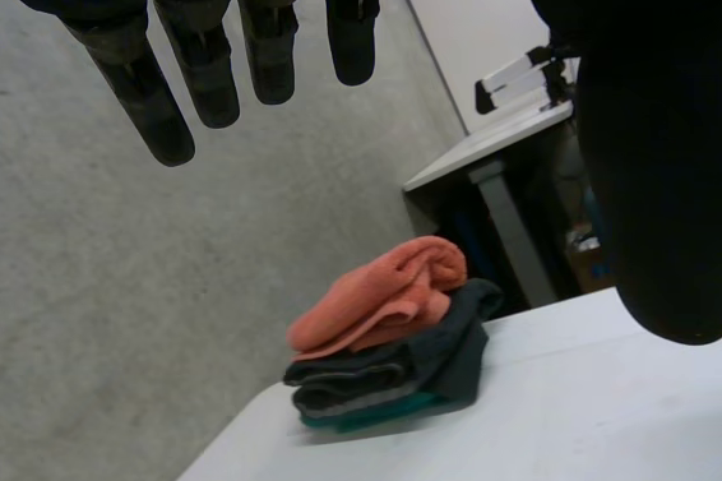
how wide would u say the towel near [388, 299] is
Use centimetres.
Approximately 8.6 cm.
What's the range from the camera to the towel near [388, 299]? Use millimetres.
That's 527 mm.
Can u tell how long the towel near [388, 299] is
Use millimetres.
close to 233 mm
